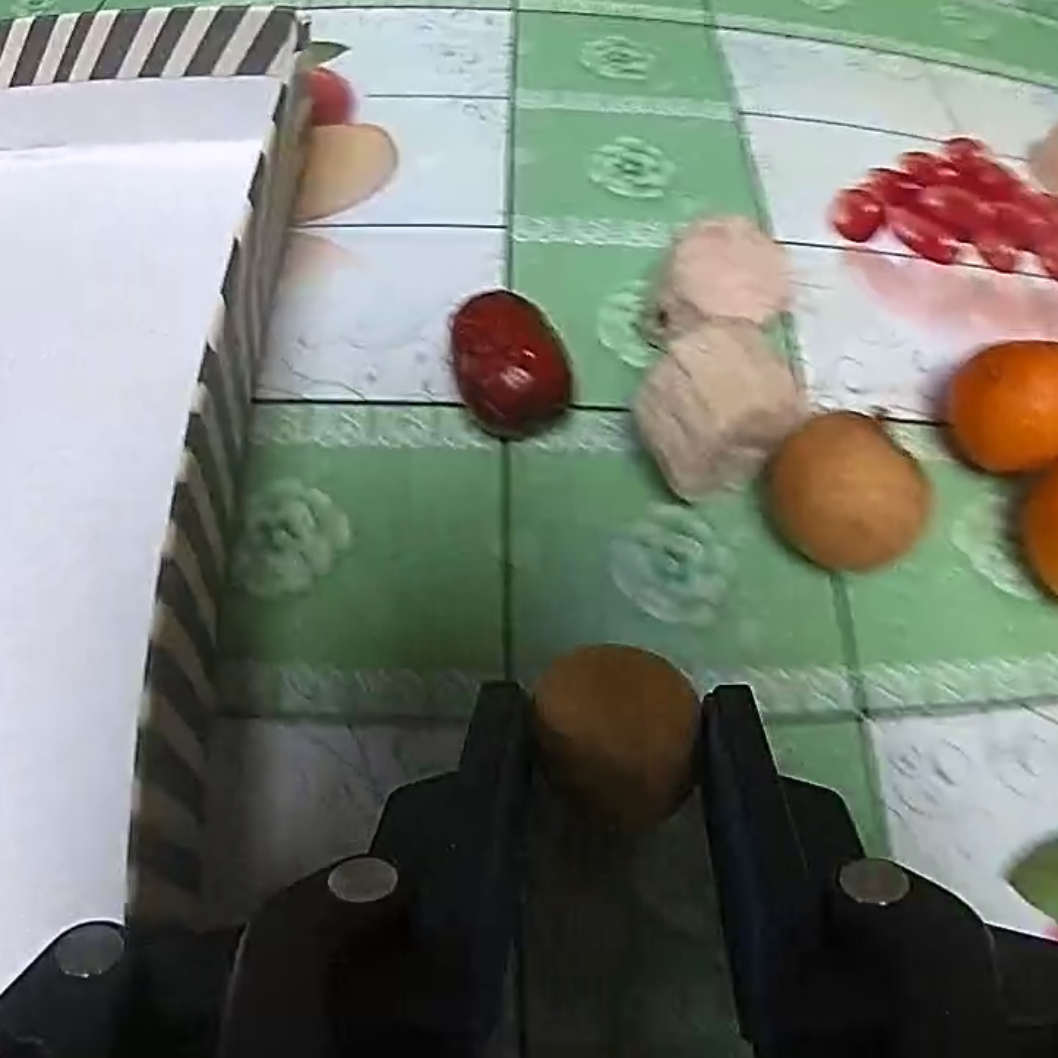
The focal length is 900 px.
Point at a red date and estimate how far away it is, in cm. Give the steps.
Location: (509, 362)
Edge pixels: (481, 293), (537, 433)
Size in the image = sqrt((537 - 481)**2 + (433 - 293)**2) = 151 px
Real size ~ 2.7 cm
Distance from the camera = focal length * real size / size in the image = 900 * 2.7 / 151 = 16.1 cm
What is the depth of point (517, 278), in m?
0.18
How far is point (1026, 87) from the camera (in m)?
0.26
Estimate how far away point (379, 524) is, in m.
0.15
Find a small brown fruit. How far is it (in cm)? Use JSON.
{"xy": [616, 735], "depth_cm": 11.1}
